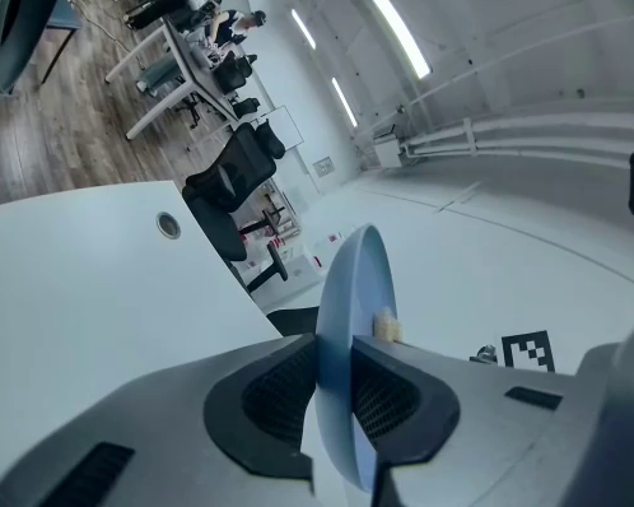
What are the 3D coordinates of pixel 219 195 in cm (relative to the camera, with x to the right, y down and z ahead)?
(-74.1, -43.3, 134.1)

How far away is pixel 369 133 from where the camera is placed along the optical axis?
3.924 meters

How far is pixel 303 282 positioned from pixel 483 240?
1.338 metres

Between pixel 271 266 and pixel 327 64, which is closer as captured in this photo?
pixel 271 266

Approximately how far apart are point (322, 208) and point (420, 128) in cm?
242.2

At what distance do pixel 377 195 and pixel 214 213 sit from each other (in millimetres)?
2463

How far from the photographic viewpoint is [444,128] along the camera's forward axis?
2.053 m

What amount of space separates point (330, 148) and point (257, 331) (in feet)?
18.284

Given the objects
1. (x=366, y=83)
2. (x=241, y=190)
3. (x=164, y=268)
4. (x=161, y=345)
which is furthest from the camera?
(x=366, y=83)

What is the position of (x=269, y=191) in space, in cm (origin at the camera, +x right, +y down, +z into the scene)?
(-136.5, -174.9, 523.6)

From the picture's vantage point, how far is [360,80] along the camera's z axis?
136.53 inches

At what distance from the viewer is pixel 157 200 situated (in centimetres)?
34.1

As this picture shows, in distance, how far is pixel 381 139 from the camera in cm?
328.9

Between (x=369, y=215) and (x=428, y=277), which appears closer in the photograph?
(x=428, y=277)

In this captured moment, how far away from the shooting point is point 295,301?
4.918 feet

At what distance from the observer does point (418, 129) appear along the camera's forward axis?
8.746 feet

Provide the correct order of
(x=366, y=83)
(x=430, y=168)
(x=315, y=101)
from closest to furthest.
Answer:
(x=430, y=168), (x=366, y=83), (x=315, y=101)

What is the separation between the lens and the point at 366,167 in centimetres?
529.9

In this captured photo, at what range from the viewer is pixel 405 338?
804 mm

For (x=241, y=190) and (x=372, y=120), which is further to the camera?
(x=372, y=120)

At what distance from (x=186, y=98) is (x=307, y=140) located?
3312mm

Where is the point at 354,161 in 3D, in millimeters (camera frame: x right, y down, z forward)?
(1098, -2724, 5248)

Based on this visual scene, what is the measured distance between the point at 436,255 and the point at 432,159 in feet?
8.790
